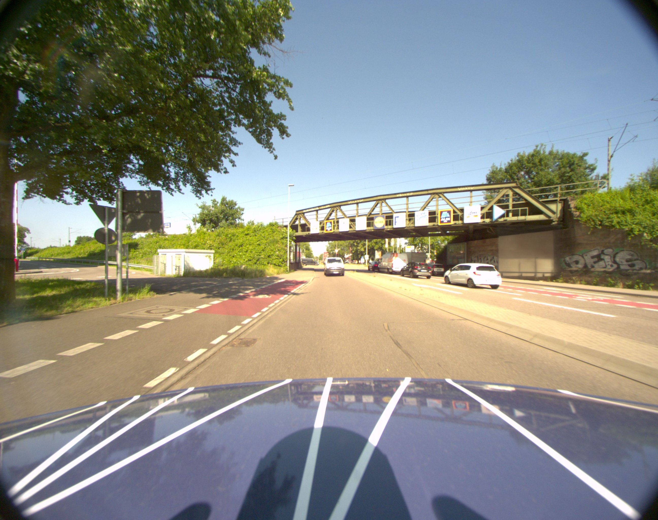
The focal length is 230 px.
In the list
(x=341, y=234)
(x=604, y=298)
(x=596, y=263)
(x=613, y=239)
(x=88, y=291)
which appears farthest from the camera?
(x=341, y=234)

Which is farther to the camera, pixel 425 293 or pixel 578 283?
pixel 578 283

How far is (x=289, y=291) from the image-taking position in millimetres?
12461

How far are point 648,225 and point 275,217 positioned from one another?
3405cm

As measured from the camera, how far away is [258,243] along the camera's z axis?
29.3 metres

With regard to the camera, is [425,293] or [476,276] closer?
[425,293]

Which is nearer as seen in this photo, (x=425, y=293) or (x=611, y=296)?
(x=425, y=293)

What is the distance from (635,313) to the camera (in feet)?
25.6

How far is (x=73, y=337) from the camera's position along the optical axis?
469 cm

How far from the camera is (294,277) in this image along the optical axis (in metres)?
21.4

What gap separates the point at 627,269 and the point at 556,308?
36.3 feet

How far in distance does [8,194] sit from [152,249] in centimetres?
4237

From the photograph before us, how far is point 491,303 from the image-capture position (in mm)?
9063

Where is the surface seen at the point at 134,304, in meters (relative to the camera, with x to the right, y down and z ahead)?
(-6.57, 1.40, 7.76)

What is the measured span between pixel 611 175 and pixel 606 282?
2299 cm

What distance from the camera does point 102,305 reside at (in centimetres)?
729

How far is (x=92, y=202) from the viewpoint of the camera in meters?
12.6

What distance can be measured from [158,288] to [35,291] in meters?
4.90

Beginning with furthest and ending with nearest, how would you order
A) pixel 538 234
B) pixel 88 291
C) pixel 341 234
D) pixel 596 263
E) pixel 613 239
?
pixel 341 234 > pixel 538 234 > pixel 596 263 > pixel 613 239 > pixel 88 291

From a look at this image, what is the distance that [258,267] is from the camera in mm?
23946

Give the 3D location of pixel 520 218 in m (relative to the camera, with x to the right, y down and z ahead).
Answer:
(15.97, -3.71, 19.36)

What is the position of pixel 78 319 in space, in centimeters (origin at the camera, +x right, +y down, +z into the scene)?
(-643, 144, 591)

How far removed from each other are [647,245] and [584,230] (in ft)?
10.9
